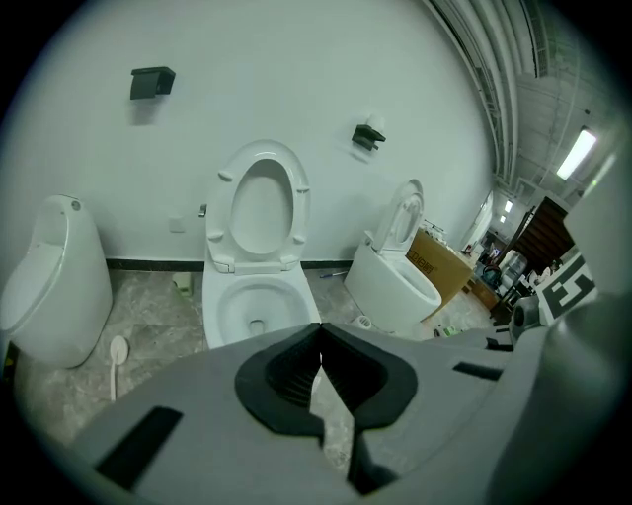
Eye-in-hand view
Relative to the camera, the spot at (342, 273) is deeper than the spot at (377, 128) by seventy-two centimetres.
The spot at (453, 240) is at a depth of two hundred seventy-nine centimetres.
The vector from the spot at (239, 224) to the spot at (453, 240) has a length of four hundred nineteen centimetres.
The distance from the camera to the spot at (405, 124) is eighty centimetres.
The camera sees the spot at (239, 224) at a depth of forty-eight centimetres.
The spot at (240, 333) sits fifty centimetres from the camera.
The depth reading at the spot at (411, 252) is one hundred twenty-seven centimetres.
